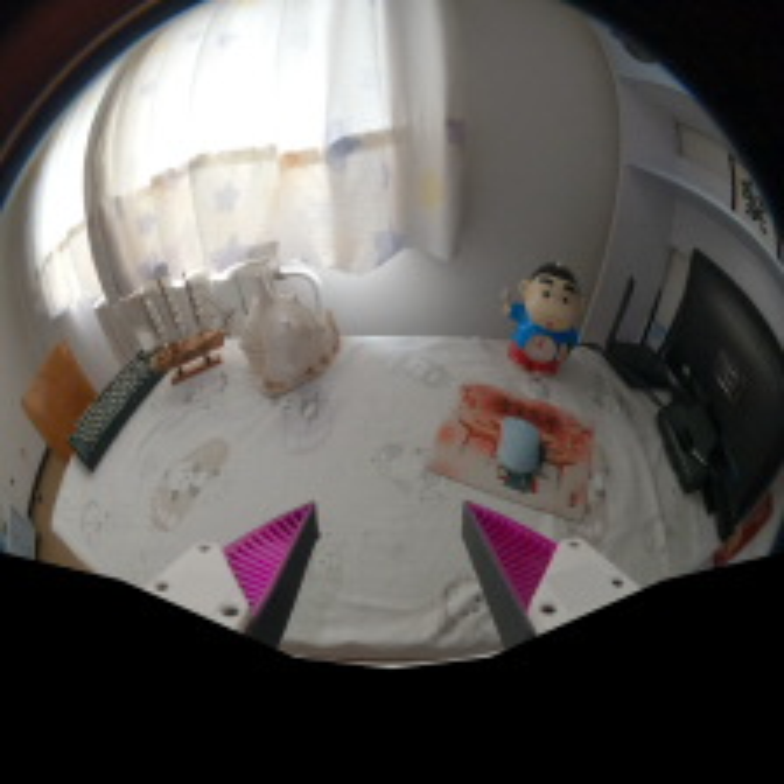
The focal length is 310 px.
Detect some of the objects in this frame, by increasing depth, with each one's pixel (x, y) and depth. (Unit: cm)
light blue computer mouse: [519, 449], 41.5 cm
red mouse pad: [463, 449], 45.1 cm
cartoon boy figurine: [547, 309], 46.5 cm
wooden ship model: [180, 351], 50.2 cm
black router: [638, 365], 56.3 cm

